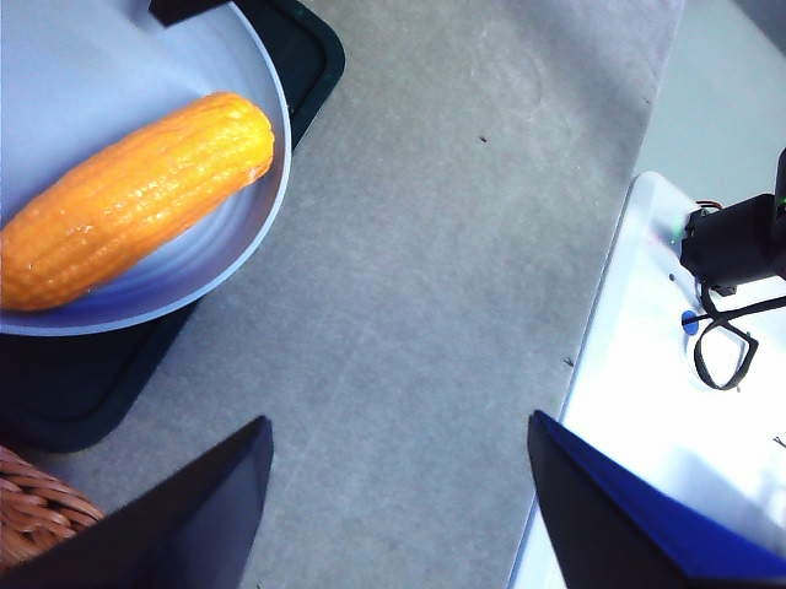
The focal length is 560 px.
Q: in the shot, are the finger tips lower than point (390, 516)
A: No.
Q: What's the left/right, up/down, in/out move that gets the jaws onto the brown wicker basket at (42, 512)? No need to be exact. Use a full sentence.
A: Expressed in the hand's own frame, the displacement to the brown wicker basket is 12 centimetres to the left, 6 centimetres down and 4 centimetres forward.
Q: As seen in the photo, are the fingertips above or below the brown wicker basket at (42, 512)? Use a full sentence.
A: In the photo, the fingertips are above the brown wicker basket at (42, 512).
